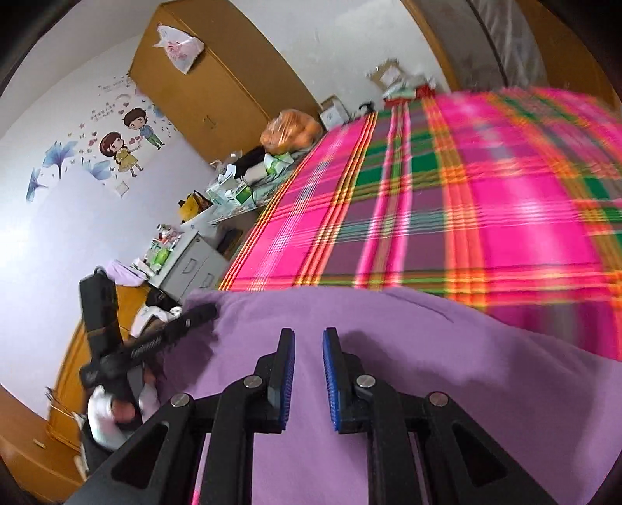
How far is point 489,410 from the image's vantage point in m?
0.075

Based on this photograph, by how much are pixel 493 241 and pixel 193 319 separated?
284mm

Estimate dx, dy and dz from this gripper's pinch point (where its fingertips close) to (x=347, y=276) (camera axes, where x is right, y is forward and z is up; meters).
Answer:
(0.032, 0.069, 0.034)

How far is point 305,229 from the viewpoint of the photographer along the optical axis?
0.925 feet

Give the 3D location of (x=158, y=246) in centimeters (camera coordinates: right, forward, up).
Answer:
(-96.7, 131.6, 17.1)

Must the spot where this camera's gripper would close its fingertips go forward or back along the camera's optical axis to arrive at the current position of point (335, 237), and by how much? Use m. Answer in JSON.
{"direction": "forward", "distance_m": 0.112}

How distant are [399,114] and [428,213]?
1.127 feet

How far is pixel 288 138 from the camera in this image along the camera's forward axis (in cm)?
99.4

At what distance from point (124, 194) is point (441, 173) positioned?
5.996 feet

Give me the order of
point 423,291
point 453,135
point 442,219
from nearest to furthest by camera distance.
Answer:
point 423,291
point 442,219
point 453,135

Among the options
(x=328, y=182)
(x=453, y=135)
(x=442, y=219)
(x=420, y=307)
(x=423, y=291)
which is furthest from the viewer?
(x=328, y=182)

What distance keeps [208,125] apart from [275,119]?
0.657 meters

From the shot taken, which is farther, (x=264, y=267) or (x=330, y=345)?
(x=264, y=267)

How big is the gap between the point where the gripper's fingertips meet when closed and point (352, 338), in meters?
0.028

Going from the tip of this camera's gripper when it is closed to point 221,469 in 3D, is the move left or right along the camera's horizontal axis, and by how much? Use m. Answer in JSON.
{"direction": "left", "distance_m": 0.022}

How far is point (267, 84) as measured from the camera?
3.687ft

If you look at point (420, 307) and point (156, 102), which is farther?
point (156, 102)

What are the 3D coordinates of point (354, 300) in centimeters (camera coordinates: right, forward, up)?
(3.0, 15.3, -1.8)

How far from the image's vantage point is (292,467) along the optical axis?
10.9cm

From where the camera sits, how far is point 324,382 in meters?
0.137

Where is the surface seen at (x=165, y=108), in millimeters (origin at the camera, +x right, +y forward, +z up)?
(-1107, 1267, 1275)

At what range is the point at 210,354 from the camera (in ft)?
0.723

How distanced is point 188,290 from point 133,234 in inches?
25.63

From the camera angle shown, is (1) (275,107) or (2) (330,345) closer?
(2) (330,345)

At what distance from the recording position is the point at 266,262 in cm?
28.8

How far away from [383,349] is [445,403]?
2.61 inches

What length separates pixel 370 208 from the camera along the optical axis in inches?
9.40
